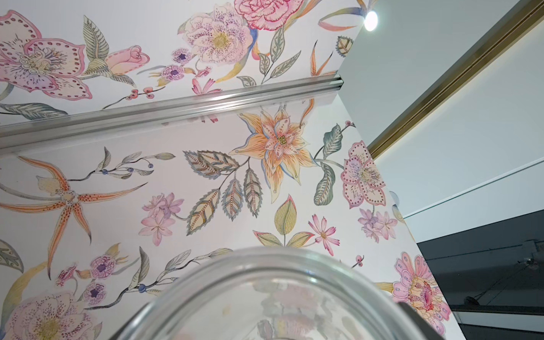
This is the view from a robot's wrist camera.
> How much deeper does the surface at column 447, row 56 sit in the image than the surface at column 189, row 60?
90.8 cm
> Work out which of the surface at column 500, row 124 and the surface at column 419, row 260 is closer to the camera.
the surface at column 419, row 260
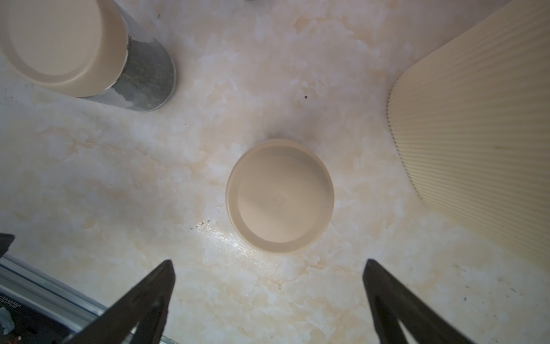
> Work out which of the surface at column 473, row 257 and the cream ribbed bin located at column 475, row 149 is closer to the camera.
the cream ribbed bin located at column 475, row 149
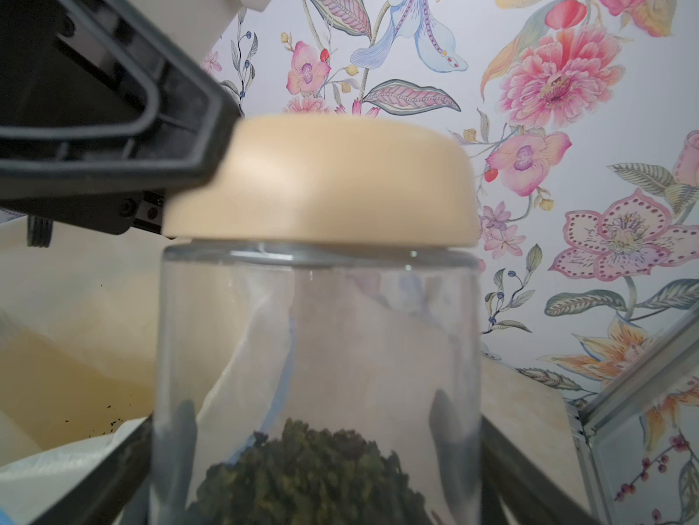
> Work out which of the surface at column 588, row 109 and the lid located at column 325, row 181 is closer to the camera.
the lid located at column 325, row 181
